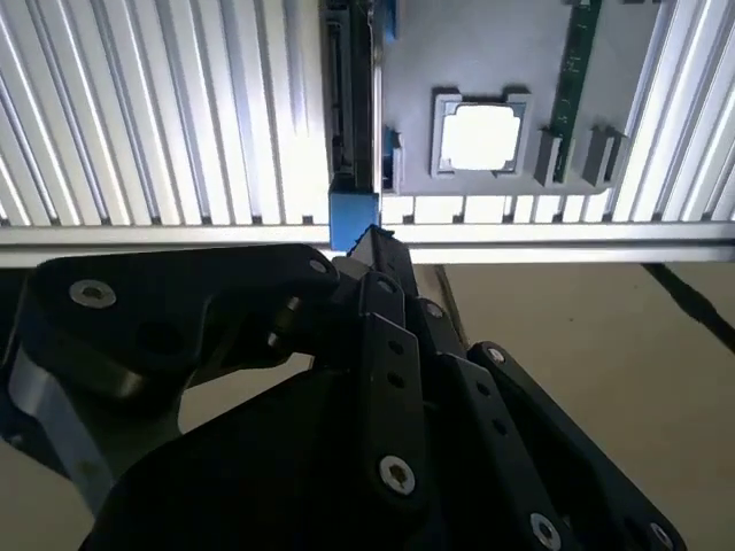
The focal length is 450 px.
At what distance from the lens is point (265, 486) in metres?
0.061

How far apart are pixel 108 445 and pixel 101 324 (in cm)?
1.7

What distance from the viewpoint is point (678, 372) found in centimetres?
146.0

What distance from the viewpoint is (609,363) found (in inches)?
57.52

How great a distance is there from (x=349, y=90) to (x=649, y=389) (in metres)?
1.697

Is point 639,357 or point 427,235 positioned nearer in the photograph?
point 427,235

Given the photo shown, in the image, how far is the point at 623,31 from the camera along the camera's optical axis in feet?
0.927

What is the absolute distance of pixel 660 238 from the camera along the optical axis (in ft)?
1.211

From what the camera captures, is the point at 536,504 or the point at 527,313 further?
the point at 527,313

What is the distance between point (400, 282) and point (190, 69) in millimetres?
253

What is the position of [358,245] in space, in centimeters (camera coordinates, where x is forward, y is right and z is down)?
(14.8, -0.3, -1.1)

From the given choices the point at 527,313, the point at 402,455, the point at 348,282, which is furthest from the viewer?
the point at 527,313

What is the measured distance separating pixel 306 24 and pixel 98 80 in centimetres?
14.5

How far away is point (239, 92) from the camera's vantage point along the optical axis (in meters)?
0.307

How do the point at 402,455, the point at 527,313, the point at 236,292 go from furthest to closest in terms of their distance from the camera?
the point at 527,313 > the point at 236,292 > the point at 402,455

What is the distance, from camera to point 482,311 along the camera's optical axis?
4.498 feet

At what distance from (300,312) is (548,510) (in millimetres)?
61

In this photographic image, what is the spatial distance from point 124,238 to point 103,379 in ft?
1.137

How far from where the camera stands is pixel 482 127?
0.300 meters

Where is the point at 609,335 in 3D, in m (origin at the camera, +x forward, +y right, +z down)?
(1.411, 0.755, 0.176)

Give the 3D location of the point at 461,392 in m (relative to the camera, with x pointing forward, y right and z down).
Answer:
(0.087, 0.018, 0.022)

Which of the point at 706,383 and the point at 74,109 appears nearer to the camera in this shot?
the point at 74,109

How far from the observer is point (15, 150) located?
12.82 inches
